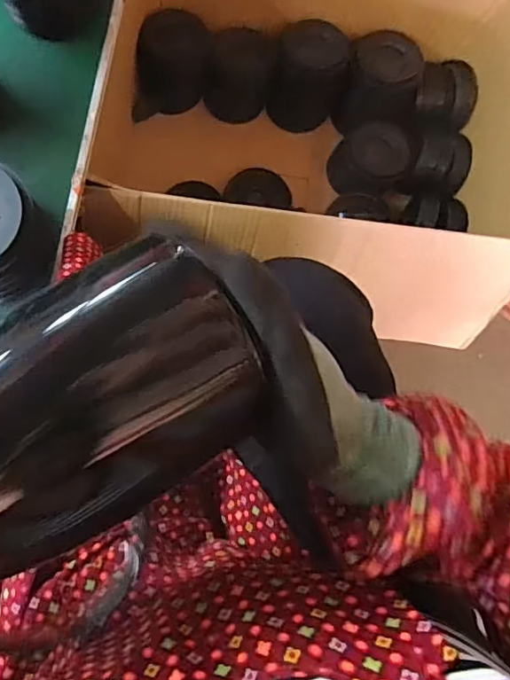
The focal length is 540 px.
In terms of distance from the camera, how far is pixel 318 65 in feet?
3.12

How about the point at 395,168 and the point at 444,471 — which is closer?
the point at 444,471

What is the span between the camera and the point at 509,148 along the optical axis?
3.014 feet

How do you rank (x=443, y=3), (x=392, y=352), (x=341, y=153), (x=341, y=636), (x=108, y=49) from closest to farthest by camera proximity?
(x=341, y=636), (x=108, y=49), (x=443, y=3), (x=341, y=153), (x=392, y=352)

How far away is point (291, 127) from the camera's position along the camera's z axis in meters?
1.06

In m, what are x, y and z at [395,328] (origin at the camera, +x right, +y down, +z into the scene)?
(0.191, -0.023, 0.807)

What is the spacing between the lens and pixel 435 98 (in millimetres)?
997

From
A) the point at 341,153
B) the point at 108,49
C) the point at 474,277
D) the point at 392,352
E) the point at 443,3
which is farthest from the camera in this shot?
the point at 392,352

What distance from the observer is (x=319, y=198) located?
3.373 ft

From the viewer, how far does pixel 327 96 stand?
0.99m

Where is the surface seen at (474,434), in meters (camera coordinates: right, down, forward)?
(0.113, 0.048, 0.316)

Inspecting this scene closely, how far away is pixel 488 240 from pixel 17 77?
606mm

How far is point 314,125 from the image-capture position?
1.05 metres

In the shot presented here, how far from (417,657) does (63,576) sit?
264 mm

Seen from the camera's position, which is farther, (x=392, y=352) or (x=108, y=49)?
(x=392, y=352)

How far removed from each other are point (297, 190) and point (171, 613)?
854mm

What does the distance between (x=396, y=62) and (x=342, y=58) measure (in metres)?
0.09

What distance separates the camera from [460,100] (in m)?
0.98

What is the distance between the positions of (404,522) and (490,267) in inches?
20.40

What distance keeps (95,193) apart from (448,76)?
0.70m

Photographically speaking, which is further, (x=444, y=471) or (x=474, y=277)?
(x=474, y=277)

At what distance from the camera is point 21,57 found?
0.60m

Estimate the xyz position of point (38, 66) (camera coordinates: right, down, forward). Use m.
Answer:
(-0.272, -0.345, 0.612)
